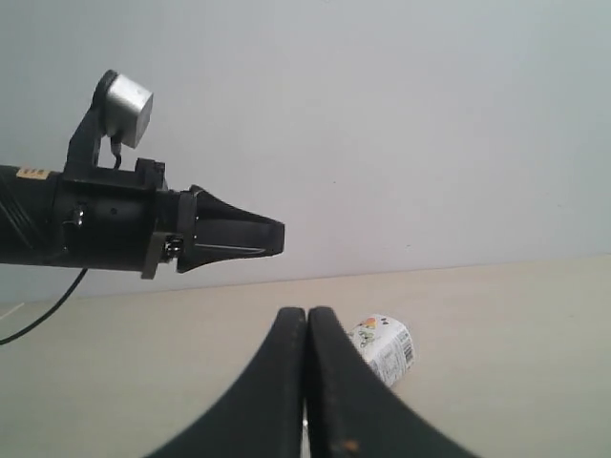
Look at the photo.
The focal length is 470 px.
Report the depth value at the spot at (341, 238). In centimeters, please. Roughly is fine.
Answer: Roughly 75 cm
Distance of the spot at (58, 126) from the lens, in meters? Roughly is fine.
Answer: Roughly 0.79 m
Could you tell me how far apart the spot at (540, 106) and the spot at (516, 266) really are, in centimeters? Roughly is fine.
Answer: Roughly 23 cm
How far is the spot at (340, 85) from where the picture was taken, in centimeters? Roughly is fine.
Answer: Roughly 66 cm
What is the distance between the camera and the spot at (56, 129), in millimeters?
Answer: Roughly 792 mm
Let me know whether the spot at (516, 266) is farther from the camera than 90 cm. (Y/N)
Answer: N
